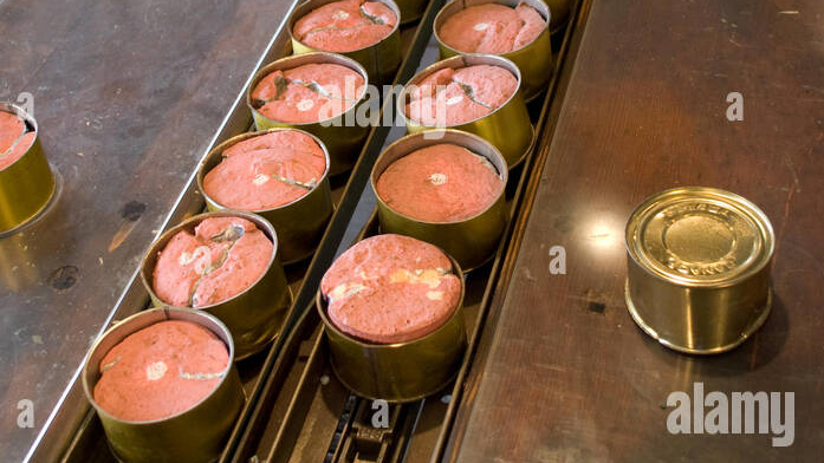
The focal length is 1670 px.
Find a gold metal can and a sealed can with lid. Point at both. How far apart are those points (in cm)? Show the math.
Gold metal can: pixel (175, 429), depth ≈ 90.7 cm
Sealed can with lid: pixel (698, 268), depth ≈ 92.2 cm
Gap across the image ≈ 29.9 cm
Depth gap = 92.2 − 90.7 = 1.5 cm
Distance = √(gap across the image² + depth gap²) = √(29.9² + 1.5²) = 29.9 cm
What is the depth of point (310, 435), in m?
0.956
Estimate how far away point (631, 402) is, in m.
0.921
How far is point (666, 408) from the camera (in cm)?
91.6
